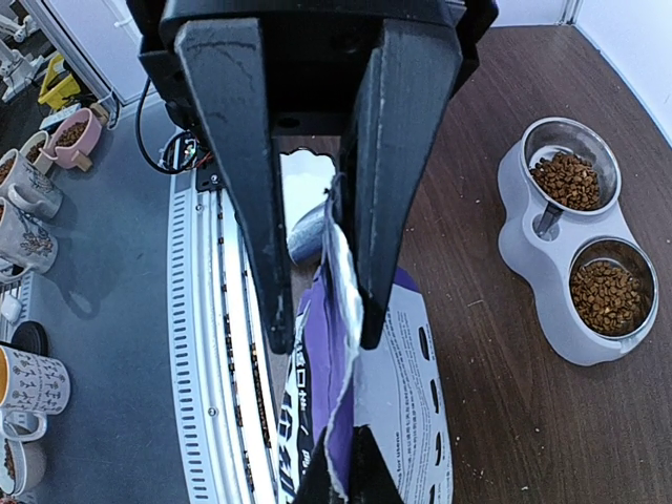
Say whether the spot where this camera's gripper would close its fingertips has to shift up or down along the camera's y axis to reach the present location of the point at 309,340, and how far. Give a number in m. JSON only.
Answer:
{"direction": "up", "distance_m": 0.020}

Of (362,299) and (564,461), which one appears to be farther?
(564,461)

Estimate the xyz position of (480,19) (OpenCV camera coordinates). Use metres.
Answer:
(0.040, -0.066, 0.083)

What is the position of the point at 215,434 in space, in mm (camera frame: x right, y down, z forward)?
(-144, 212, 355)

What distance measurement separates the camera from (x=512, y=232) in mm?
372

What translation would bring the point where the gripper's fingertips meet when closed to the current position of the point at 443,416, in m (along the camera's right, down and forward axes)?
(0.053, 0.035, 0.080)

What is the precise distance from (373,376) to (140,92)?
0.760m

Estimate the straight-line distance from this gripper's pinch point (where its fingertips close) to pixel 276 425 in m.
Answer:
0.305

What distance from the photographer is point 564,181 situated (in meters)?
0.372

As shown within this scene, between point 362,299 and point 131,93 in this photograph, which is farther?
point 131,93

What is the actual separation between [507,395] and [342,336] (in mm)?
329

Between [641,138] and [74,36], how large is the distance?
101.4 centimetres

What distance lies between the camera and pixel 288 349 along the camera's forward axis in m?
0.083

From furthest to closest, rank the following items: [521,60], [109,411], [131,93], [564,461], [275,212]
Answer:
[131,93] → [521,60] → [109,411] → [564,461] → [275,212]

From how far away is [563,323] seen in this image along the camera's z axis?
1.049 feet

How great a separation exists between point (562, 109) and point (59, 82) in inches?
43.30

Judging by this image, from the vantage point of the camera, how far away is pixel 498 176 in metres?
0.431

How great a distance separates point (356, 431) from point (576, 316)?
0.324 m

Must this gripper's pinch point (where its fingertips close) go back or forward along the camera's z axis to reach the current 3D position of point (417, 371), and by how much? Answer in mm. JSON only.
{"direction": "forward", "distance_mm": 67}

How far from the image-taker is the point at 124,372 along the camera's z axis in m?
0.396

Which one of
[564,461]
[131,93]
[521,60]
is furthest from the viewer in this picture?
[131,93]

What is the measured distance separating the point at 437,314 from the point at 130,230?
453 millimetres

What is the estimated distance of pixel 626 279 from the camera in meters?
0.322

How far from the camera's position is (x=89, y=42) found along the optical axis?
47.2cm

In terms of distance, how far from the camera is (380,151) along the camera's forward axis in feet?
0.246

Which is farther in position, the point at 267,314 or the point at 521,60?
the point at 521,60

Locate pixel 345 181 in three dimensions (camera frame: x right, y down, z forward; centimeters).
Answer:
(0.1, -2.0, 10.3)
